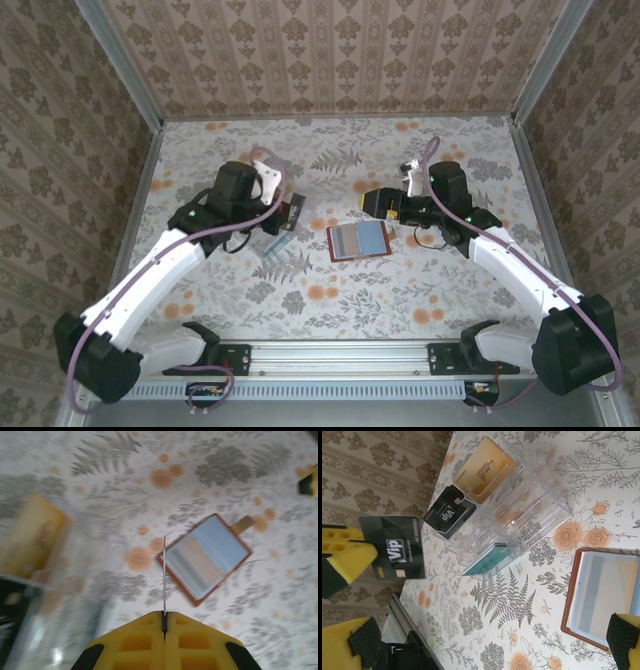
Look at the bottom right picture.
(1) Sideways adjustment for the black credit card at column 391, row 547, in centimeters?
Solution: Left 9.8 centimeters
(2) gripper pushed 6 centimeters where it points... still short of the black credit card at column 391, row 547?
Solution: Yes
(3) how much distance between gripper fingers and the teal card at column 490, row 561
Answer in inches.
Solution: 11.2 inches
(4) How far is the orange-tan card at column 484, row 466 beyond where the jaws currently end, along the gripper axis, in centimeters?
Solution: 27.5 centimeters
